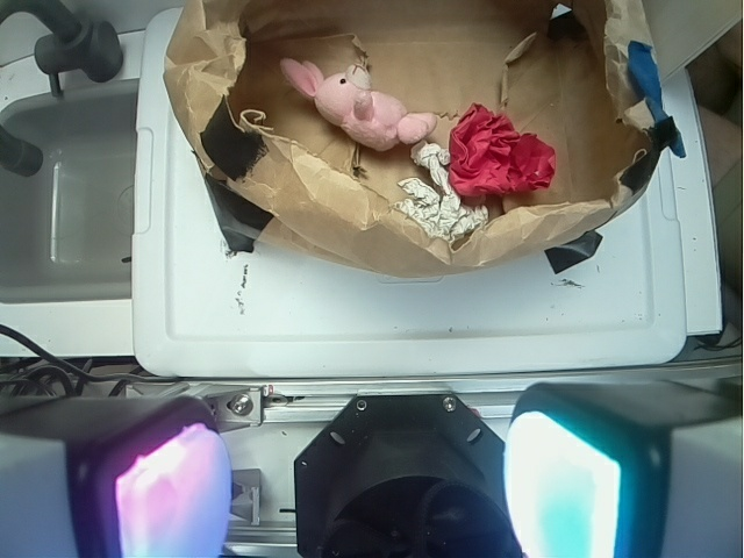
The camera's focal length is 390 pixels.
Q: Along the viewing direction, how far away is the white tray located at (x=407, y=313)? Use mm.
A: I'd say 268 millimetres.
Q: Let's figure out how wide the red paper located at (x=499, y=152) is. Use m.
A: About 0.063 metres across.
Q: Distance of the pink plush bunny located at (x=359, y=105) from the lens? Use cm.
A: It's about 23.9 centimetres away.
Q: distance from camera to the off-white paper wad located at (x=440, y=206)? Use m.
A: About 0.237 metres.
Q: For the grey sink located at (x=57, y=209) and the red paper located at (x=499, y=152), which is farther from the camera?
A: The grey sink is further.
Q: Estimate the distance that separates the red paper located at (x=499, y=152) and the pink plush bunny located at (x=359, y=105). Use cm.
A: They're about 9.1 centimetres apart.
